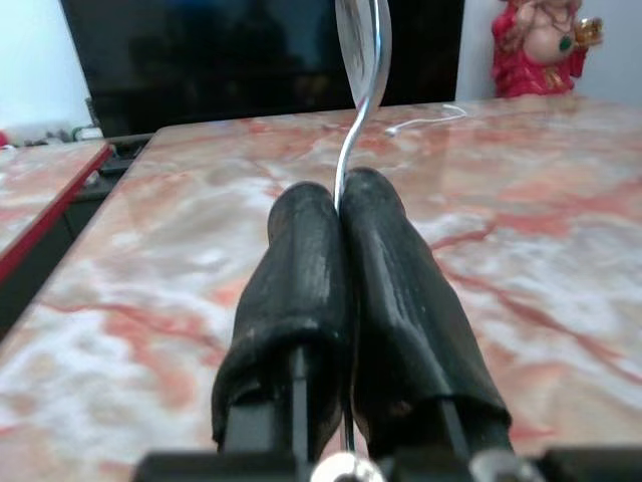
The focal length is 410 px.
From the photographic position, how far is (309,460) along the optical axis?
2.39 inches

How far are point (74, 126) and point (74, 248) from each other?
1031 mm

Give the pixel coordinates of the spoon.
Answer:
(360, 51)

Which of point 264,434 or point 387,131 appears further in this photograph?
point 387,131

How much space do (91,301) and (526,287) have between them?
32.8 centimetres

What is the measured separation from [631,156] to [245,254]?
552 mm

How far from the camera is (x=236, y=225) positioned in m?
0.406

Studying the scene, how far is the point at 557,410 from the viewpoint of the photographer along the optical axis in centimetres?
20.4

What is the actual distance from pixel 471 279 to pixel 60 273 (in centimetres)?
34.3

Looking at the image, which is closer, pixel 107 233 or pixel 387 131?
pixel 107 233

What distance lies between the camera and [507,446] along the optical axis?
6.3 cm

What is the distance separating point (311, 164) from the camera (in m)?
0.567

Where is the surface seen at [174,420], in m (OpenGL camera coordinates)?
(-0.077, -0.095, -0.208)

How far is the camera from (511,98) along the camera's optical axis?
952 millimetres

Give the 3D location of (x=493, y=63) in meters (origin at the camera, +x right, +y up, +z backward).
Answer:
(0.557, 0.566, -1.272)

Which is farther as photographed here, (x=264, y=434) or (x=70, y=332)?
(x=70, y=332)

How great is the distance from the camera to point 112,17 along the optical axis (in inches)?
37.04

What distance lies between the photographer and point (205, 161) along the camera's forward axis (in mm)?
611
